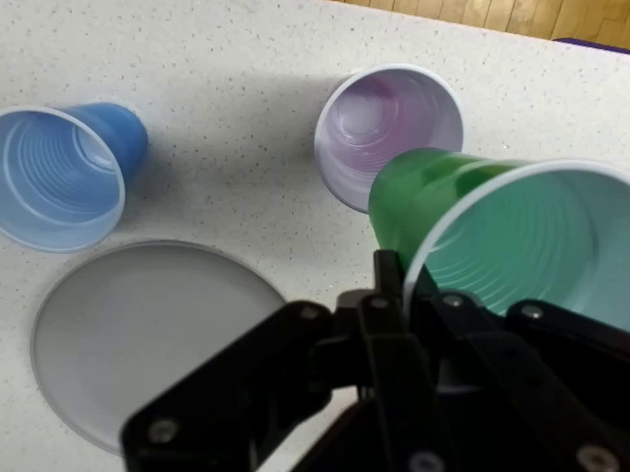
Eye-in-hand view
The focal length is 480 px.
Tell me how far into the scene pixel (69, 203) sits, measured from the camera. 0.335 m.
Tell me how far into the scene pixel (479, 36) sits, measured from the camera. 0.377 m.
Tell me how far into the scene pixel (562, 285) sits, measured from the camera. 0.193 m.
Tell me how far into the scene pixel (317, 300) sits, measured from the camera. 0.464 m.
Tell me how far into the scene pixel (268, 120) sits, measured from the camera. 0.394 m.
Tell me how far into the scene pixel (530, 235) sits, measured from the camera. 0.208 m.
